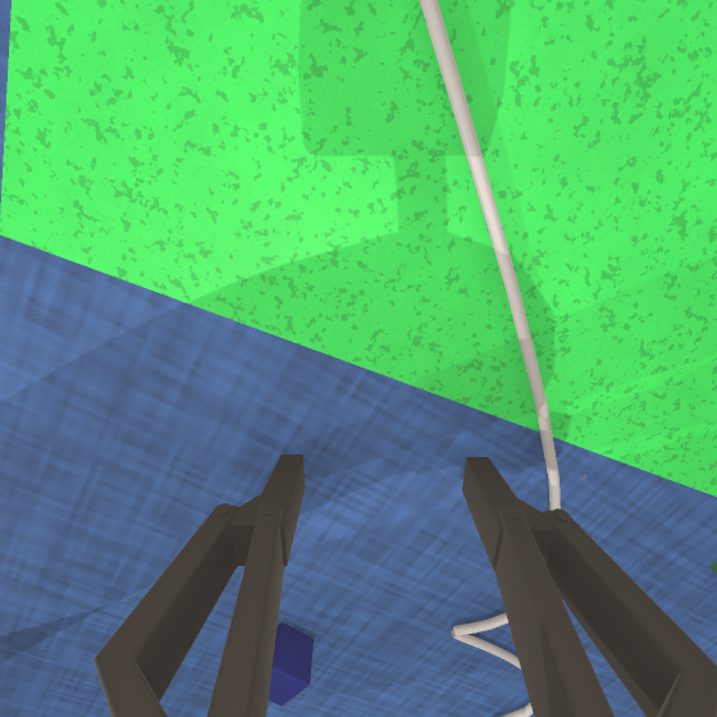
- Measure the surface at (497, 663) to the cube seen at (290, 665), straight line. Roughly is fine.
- Approx. 12cm
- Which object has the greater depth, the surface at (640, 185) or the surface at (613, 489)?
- The surface at (613, 489)
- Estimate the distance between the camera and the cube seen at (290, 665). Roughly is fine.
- Approx. 17cm
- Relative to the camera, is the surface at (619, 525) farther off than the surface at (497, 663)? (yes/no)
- No
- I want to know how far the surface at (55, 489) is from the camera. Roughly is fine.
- Approx. 15cm
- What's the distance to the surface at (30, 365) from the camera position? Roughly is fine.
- Approx. 13cm
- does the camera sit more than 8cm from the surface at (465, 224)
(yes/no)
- Yes
